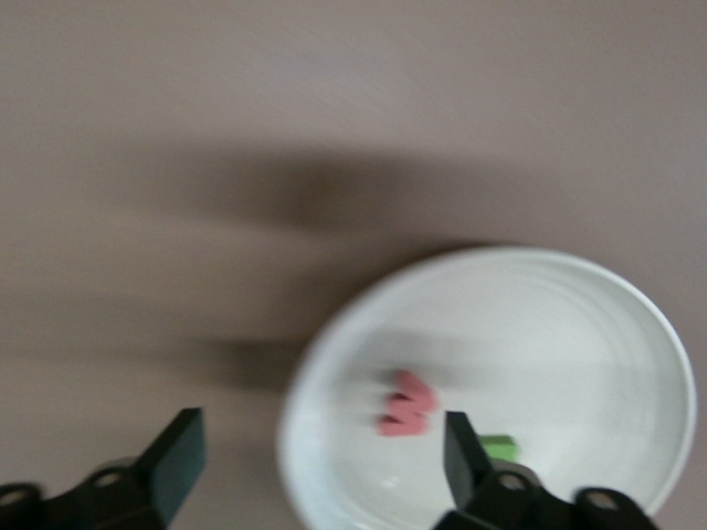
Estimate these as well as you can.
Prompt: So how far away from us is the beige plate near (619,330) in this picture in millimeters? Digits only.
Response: 201

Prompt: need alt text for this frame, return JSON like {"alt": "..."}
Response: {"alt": "Wrist camera view of two dark gripper fingers over a white round dish holding a pink zigzag-shaped piece and a green piece"}

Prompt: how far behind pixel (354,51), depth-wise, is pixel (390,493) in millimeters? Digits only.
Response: 54

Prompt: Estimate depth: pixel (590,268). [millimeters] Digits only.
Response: 181

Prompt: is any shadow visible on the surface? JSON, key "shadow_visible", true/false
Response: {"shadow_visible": true}

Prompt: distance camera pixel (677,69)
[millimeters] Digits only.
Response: 179

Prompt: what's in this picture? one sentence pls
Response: A robot gripper's two dark fingers are at the bottom of the view, with a white round dish on a plain brownish surface holding a pink zigzag-shaped piece and a partly hidden green piece.

